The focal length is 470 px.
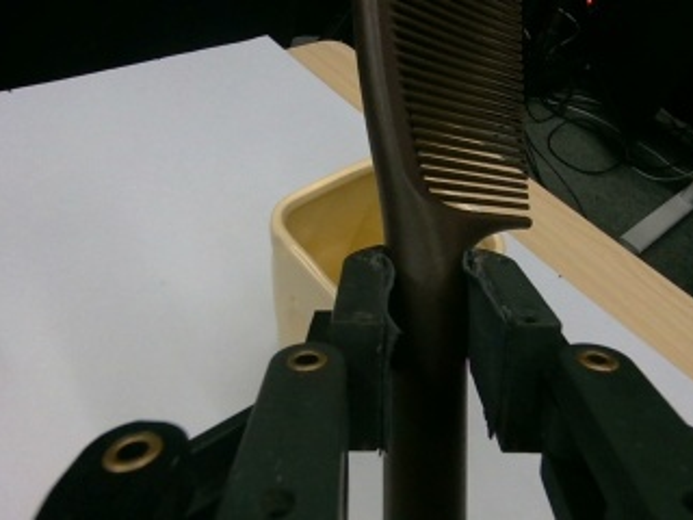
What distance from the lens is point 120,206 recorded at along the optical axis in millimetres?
345

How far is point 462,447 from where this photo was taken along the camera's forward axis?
0.313ft

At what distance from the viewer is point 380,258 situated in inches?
4.00

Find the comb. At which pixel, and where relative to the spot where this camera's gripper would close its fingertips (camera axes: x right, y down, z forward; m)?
(438, 163), offset (0.003, -0.029, 0.000)

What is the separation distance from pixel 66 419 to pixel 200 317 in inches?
3.25

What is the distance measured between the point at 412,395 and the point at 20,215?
0.34 meters

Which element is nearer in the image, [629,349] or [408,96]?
[408,96]

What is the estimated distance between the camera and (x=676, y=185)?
1518 millimetres

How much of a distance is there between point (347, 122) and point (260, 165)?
99mm

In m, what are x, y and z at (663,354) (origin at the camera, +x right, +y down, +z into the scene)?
(0.230, 0.068, 0.321)

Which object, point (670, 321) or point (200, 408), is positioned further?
point (670, 321)

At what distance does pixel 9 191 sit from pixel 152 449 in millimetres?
361

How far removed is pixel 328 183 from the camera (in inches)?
8.46

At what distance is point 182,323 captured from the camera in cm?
28.8

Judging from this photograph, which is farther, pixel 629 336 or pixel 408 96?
pixel 629 336

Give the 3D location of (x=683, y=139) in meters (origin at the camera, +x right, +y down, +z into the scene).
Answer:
(1.249, -0.447, 1.633)

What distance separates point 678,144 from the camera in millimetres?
1638

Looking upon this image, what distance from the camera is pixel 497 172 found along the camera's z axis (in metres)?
0.12
